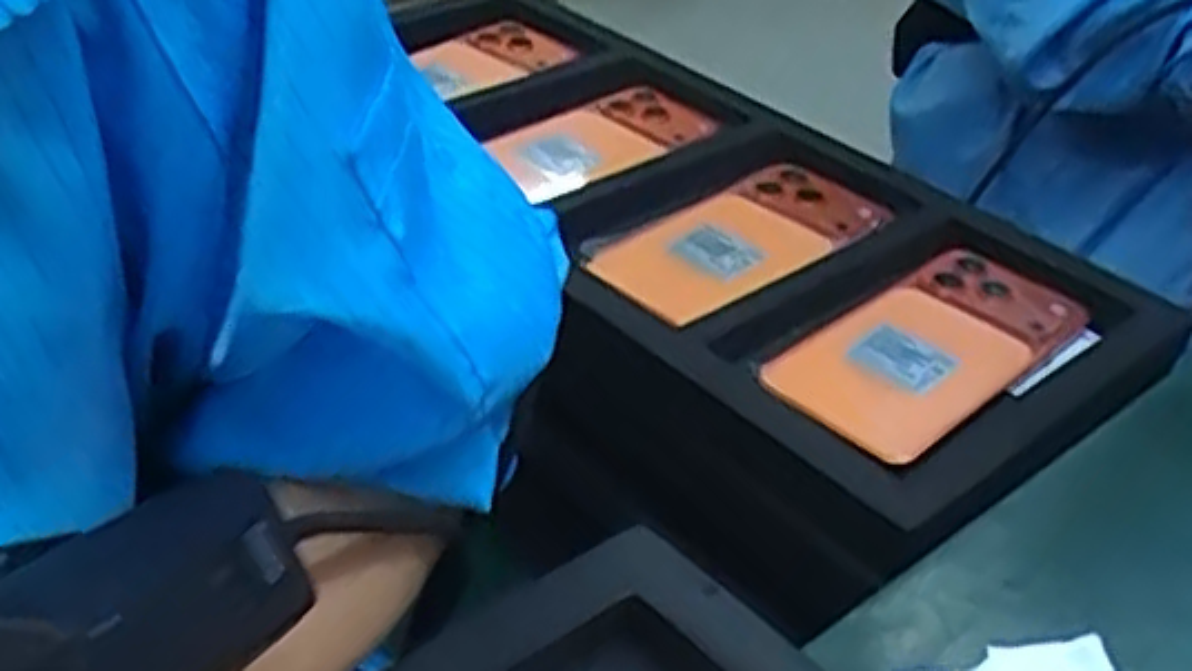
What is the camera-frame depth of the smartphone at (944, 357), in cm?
55.0
